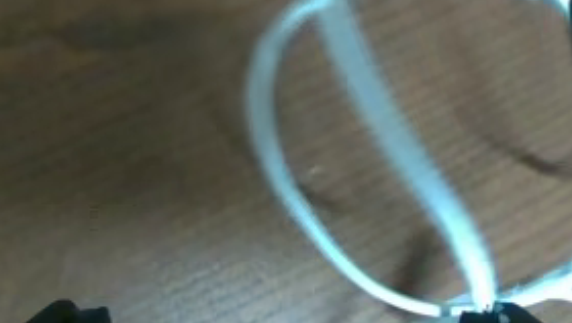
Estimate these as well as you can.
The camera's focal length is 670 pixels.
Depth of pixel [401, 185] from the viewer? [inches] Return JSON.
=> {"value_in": 7.6}
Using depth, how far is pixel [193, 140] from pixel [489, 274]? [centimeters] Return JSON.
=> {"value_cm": 9.4}
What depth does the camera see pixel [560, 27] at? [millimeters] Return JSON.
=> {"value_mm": 207}
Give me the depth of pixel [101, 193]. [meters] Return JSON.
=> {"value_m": 0.178}
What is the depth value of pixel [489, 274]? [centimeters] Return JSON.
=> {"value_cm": 19.6}
